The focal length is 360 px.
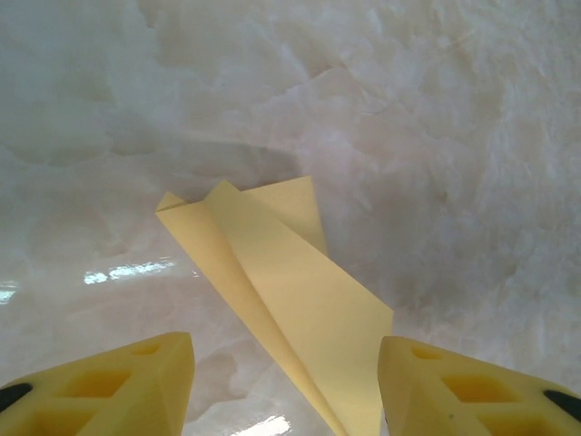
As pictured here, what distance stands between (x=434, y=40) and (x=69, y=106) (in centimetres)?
26.9

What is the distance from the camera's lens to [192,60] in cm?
17.7

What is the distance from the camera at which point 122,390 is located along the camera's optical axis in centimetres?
6.3

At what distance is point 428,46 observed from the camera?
279mm

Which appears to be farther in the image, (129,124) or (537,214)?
(537,214)

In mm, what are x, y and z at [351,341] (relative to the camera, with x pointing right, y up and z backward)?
(29, -52, -154)

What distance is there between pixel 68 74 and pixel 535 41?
17.52 inches

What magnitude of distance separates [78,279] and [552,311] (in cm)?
42.4

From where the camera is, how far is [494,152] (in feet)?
1.052

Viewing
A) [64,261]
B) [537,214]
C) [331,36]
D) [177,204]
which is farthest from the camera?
[537,214]

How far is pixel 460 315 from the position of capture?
0.280m

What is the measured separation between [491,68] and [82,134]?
34.6 cm

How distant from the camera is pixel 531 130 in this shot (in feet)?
1.186

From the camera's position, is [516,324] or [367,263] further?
[516,324]

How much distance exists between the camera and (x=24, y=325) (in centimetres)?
13.6

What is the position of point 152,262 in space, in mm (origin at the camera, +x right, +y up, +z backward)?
(-60, -19, -161)

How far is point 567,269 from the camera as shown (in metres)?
0.385

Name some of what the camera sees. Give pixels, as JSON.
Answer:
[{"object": "paper plane", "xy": [290, 291]}]
